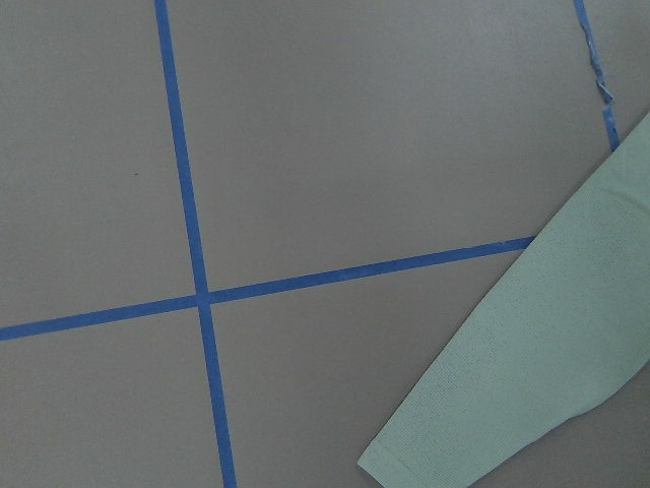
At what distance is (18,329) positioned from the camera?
0.37m

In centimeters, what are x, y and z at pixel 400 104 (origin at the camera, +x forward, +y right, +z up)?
(43.3, 6.9, 13.1)

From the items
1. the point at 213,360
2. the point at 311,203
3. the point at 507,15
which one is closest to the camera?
the point at 213,360

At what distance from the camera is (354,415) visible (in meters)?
0.39

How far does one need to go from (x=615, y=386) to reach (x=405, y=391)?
0.622 feet

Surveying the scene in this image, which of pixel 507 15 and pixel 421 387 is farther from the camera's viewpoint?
pixel 507 15

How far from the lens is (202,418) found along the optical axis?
1.237ft

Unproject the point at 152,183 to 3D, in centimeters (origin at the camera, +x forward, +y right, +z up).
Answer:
(39.9, -14.6, 5.3)

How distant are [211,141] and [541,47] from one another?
32.8cm

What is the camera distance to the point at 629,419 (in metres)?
0.41

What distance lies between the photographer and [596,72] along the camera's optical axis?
1.509 ft

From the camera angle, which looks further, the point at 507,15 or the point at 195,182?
the point at 507,15

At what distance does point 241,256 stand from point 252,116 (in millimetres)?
125

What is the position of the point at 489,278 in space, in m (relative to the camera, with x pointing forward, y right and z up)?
(0.419, 0.145, -0.028)

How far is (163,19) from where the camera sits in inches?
16.51

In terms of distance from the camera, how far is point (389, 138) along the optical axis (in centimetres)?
42.7

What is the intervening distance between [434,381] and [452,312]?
6.1 cm

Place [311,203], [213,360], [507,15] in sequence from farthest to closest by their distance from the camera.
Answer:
[507,15] > [311,203] > [213,360]

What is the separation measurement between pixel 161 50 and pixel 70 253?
19.2 cm

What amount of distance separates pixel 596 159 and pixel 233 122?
341mm

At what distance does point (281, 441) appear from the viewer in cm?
38.1

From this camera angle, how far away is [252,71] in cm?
42.2

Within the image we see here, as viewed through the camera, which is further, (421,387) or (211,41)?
(211,41)
